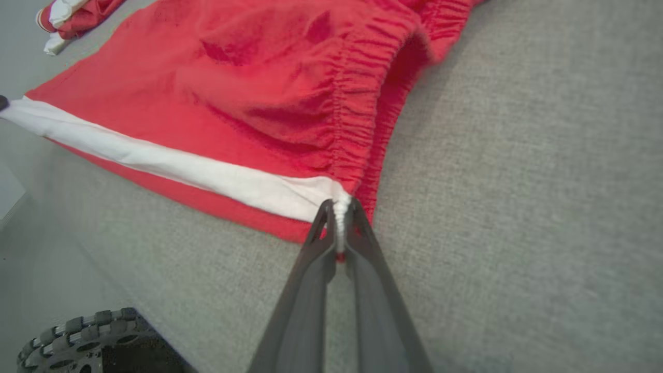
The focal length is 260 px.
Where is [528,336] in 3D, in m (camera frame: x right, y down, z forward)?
(0.062, 0.048, 0.077)

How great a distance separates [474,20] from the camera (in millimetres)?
134

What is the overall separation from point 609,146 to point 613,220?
3.0 cm

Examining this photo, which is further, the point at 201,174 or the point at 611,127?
the point at 201,174

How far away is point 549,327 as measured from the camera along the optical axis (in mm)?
76

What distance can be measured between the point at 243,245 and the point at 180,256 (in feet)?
0.129

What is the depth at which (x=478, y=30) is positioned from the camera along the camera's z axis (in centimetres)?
13.0

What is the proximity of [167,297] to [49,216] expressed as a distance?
15.4 centimetres

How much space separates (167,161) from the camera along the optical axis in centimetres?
14.8

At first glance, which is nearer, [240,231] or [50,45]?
[240,231]

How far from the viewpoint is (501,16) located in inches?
5.15

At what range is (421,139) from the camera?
11.2 centimetres

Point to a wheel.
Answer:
[77,342]

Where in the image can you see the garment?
[248,103]

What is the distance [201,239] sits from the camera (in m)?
0.131

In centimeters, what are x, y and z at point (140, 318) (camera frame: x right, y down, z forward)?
(-10.2, 7.1, 13.4)

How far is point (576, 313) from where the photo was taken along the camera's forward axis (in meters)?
0.075

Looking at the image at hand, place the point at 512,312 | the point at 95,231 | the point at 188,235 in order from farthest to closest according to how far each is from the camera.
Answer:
the point at 95,231, the point at 188,235, the point at 512,312

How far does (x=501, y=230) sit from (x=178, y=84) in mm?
200
